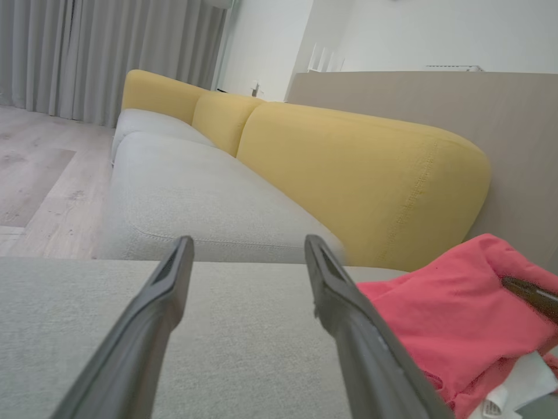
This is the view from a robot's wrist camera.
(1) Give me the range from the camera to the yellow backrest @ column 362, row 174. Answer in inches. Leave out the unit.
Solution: 32.3
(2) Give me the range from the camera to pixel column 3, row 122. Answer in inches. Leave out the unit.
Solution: 78.4
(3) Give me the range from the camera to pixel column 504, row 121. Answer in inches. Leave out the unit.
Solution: 33.4
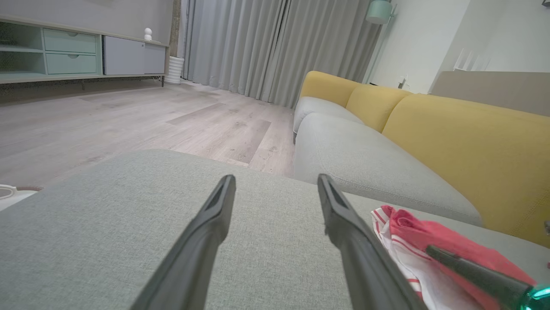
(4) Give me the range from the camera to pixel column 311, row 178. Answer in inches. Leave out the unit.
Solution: 27.1
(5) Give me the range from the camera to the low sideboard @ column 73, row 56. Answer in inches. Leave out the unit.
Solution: 56.8
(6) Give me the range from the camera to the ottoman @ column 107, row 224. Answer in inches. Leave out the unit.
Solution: 8.8
